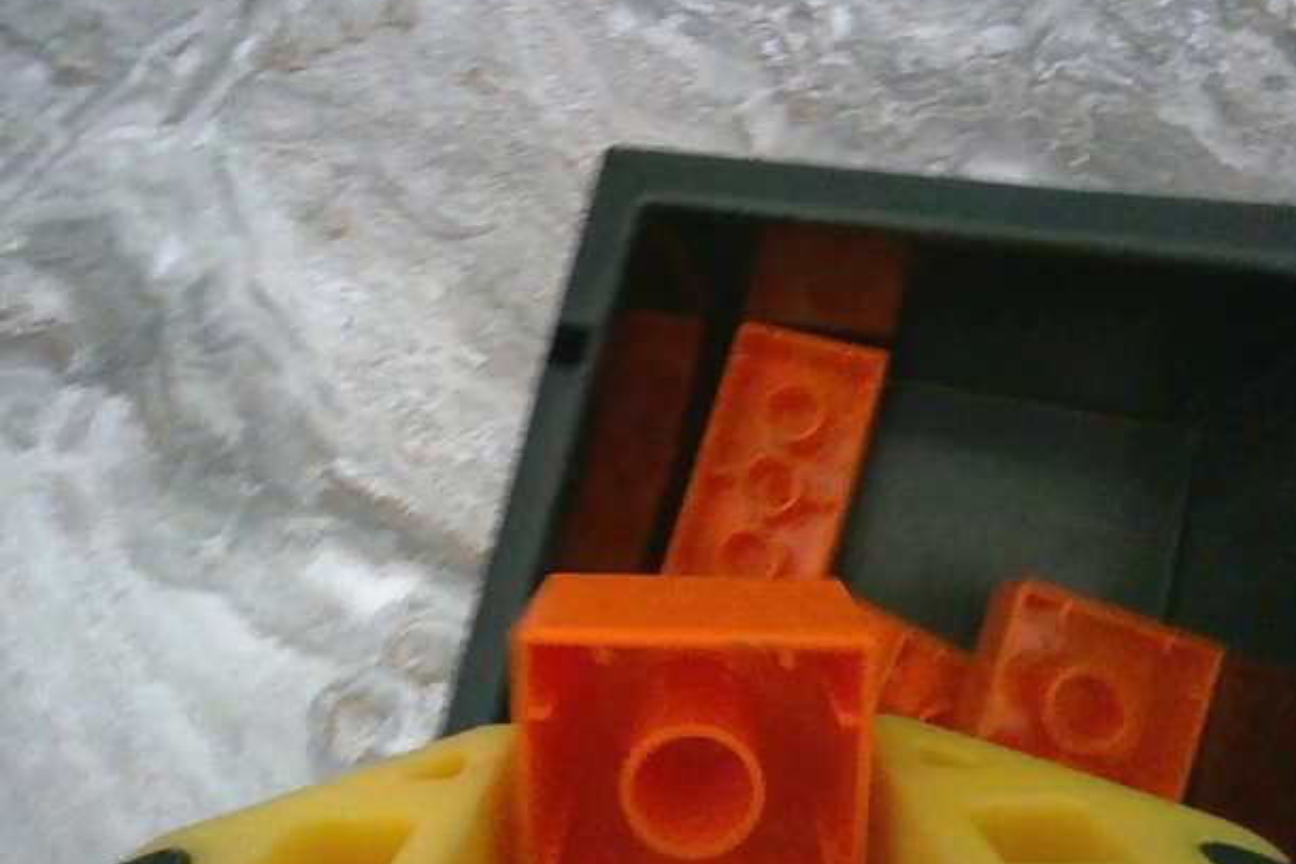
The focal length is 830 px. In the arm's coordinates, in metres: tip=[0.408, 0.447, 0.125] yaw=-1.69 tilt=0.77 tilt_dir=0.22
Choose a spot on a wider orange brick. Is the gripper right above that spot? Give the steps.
Wider orange brick: pixel (696, 711)
Going straight down, the gripper lands at: (693, 760)
Error right in the image ≈ 0.007 m
Error up in the image ≈ 0.007 m
Image right, in the arm's axes = (cos(yaw), sin(yaw)) = (cos(-1.69), sin(-1.69)) = (-0.119, -0.993)
Image up, in the arm's axes = (-sin(yaw), cos(yaw)) = (0.993, -0.119)
Move = error right × image right + error up × image up = 0.007 × (-0.119, -0.993) + 0.007 × (0.993, -0.119) = (0.006, -0.008) m
New position = tip + move = (0.408, 0.447) + (0.006, -0.008) = (0.414, 0.439) m
Distance to move = √(0.006² + (-0.008)²) = 0.010 m
Lined up (within 0.02 m)? 0.010 < 0.02, so yes
